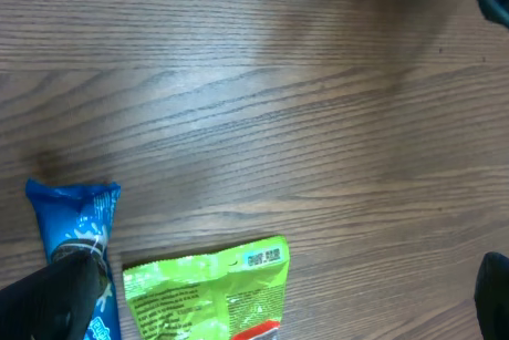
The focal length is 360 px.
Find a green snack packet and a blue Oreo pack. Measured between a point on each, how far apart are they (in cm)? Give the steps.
Green snack packet: pixel (205, 298), depth: about 30.2 cm
Blue Oreo pack: pixel (74, 208), depth: about 24.9 cm
Offset across the image: about 11.7 cm
Depth offset = 30.2 - 24.9 = 5.3 cm
Straight-line distance = sqrt(offset across the image^2 + depth offset^2) = sqrt(11.7^2 + 5.3^2) = 12.8 cm
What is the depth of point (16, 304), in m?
0.066
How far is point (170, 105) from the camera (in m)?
0.299
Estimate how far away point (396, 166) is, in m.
0.387
